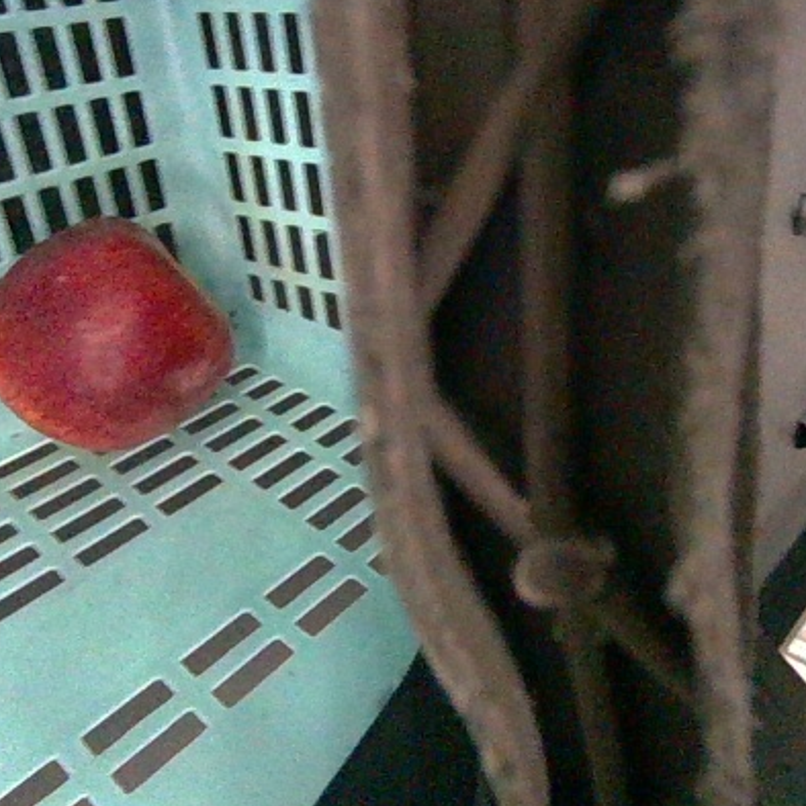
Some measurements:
Prompt: Which of the image's two halves, right or left, should you print if you want the part of the basket at pixel (160, 627) in the print? Return JSON.
Response: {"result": "left"}

Prompt: If you cut the photo in half but wanted to keep the part of the basket at pixel (160, 627), which half would you throw away, left or right? Return JSON.
Response: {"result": "right"}

